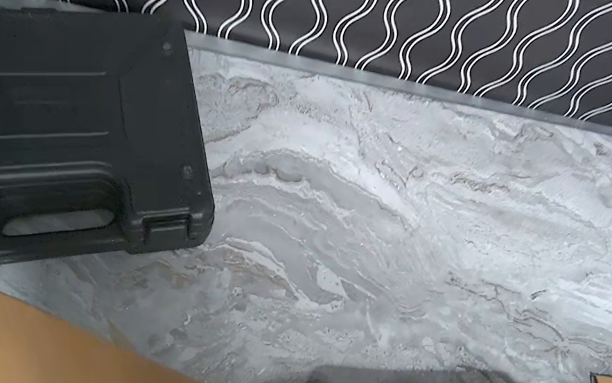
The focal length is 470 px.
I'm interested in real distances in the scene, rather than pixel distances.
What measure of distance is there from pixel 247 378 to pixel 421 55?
389 mm

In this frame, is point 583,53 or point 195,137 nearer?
point 195,137

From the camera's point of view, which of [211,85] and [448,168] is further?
[448,168]

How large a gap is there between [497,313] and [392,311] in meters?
0.118

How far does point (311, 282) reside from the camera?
42.0 cm

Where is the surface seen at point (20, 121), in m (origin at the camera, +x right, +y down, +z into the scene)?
(-0.207, -0.046, 0.333)

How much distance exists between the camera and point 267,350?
380 mm

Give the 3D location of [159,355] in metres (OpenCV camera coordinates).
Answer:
(-0.117, 0.122, 0.351)

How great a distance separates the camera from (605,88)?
2.043 ft

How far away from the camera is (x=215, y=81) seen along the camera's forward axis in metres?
0.481

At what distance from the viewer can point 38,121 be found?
0.338 metres

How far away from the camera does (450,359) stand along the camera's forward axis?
43.2 centimetres

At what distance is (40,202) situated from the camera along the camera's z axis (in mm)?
332

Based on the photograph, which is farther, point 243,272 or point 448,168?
point 448,168

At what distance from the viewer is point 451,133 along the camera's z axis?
55.6 centimetres

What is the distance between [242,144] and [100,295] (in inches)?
7.39

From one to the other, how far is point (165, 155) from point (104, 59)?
3.58 inches

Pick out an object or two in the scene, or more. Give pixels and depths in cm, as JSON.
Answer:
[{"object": "black case", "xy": [28, 137], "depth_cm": 33.0}]
